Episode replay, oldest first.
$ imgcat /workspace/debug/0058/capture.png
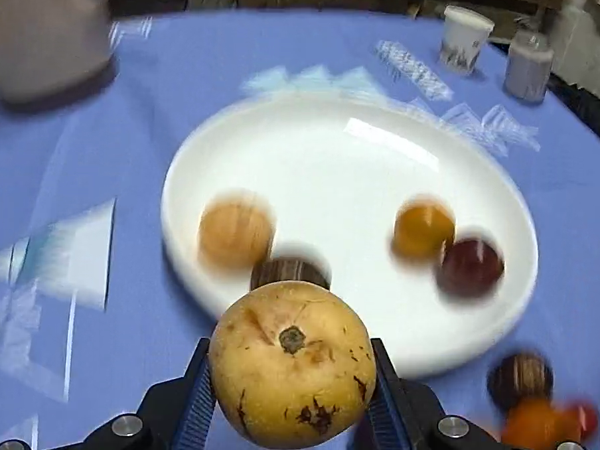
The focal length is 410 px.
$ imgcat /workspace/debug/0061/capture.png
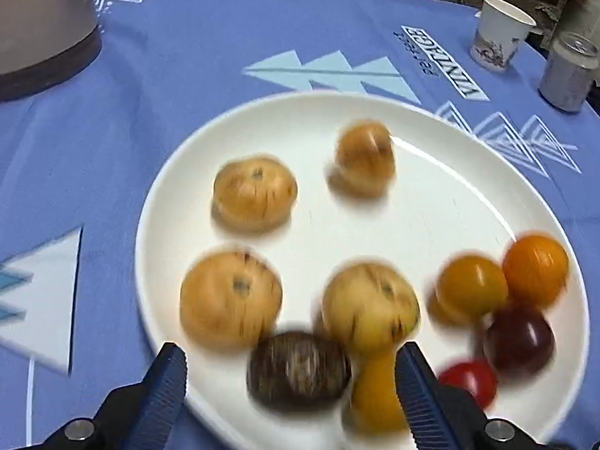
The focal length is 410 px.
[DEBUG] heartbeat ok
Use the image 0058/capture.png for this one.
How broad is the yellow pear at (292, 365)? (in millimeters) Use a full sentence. Measured across, the yellow pear at (292, 365) comes to 41 mm.
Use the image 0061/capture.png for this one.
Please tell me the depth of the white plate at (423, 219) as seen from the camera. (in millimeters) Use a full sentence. Seen from the camera, the white plate at (423, 219) lies at a depth of 255 mm.
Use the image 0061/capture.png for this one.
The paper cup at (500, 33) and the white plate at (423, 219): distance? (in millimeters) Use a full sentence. The distance from the paper cup at (500, 33) to the white plate at (423, 219) is 322 mm.
